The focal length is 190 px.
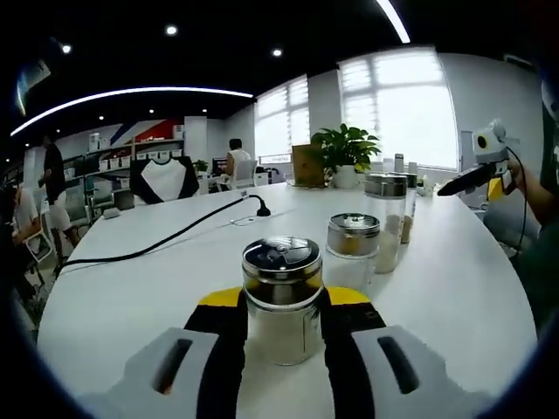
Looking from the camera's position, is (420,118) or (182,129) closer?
(420,118)

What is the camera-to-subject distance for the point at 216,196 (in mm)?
842

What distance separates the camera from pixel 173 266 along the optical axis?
8.82 inches

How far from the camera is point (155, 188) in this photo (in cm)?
85.4

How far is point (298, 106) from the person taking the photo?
310.6 centimetres

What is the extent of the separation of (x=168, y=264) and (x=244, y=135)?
4.709 metres

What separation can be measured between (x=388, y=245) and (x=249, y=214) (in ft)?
1.256

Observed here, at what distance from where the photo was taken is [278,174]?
374.9cm

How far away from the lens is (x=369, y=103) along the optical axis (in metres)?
2.136

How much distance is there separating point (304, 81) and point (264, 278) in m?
3.699

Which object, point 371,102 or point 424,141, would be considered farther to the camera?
point 371,102

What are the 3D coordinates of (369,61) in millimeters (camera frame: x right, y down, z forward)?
(1262, -2219, 1903)

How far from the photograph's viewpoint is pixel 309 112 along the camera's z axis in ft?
9.443

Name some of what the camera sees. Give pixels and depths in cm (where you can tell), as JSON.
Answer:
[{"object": "potted plant", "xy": [345, 149], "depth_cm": 88.9}, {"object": "black cable", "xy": [165, 239]}, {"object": "short glass seasoning bottle", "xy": [282, 271]}, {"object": "white table", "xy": [132, 305]}]

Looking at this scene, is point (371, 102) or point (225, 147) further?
point (225, 147)

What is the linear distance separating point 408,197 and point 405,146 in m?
2.318

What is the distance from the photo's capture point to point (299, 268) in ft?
0.258

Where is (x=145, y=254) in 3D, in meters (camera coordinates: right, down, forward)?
(-0.249, 0.083, 0.249)
